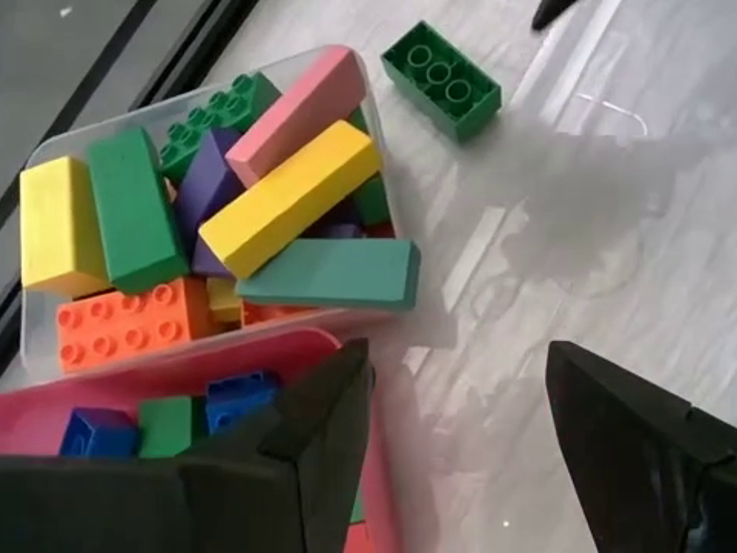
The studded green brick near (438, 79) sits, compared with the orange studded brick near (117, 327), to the right in the photo.
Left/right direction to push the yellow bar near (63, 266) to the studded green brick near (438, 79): right.
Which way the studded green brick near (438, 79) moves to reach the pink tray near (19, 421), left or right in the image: left.
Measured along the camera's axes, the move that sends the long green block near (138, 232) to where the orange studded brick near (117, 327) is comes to 1.1 cm left, 4.2 cm down and 0.2 cm forward.
